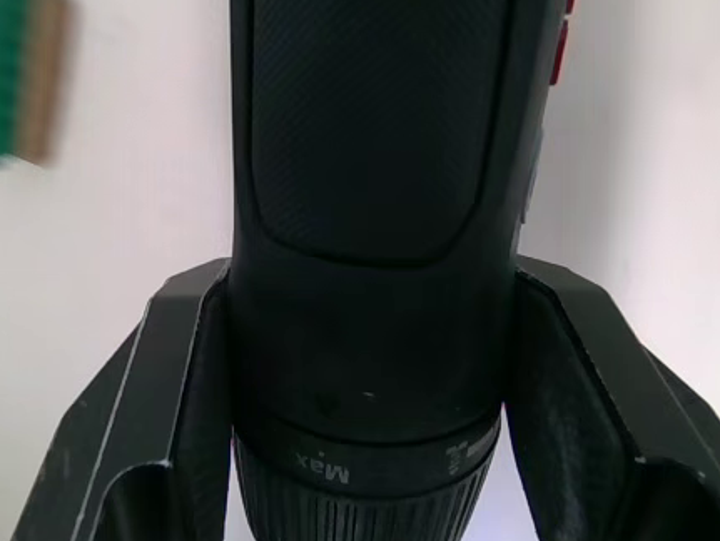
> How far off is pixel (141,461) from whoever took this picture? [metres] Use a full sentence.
The depth of pixel (141,461) is 0.060 m.
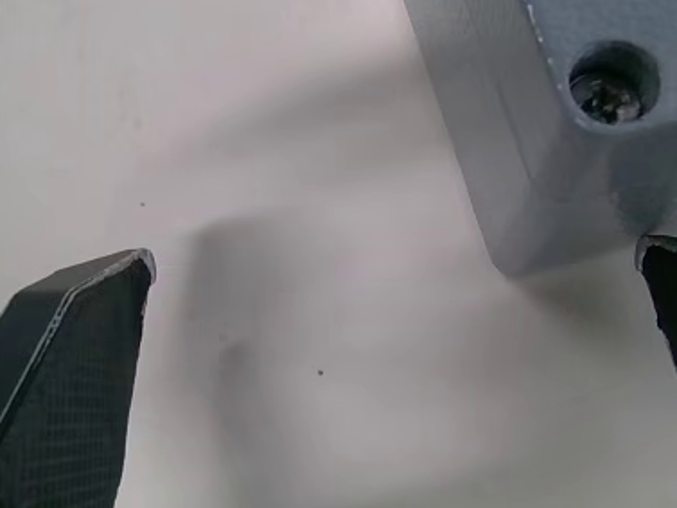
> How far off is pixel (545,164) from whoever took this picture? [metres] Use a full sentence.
The depth of pixel (545,164) is 0.069 m.
